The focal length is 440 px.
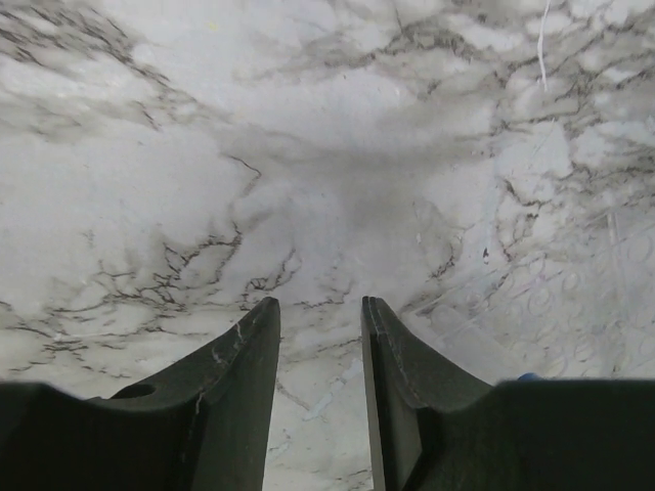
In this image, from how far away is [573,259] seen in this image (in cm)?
23.6

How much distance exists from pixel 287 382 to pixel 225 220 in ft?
0.271

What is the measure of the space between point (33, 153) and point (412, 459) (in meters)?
0.166

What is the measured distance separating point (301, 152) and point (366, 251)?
2.10 inches

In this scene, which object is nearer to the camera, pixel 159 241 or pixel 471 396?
pixel 471 396

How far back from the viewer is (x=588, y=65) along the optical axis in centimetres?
20.7

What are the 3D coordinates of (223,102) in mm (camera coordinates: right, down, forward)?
(-40, -54, 171)

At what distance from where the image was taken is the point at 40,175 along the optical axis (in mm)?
162

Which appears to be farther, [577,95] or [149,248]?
[577,95]

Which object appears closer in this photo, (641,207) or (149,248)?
(149,248)

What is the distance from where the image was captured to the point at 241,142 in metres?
0.176

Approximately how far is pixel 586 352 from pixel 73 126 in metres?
0.284

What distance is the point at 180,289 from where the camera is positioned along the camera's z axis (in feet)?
0.608

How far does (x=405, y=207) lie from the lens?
0.202m

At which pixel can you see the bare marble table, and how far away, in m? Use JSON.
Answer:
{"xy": [214, 153], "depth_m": 0.175}

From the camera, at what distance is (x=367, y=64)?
0.181 metres

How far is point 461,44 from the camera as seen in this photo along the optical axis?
0.189 metres

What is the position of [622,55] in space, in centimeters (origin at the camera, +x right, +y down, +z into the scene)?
(14.5, -9.3, 21.1)
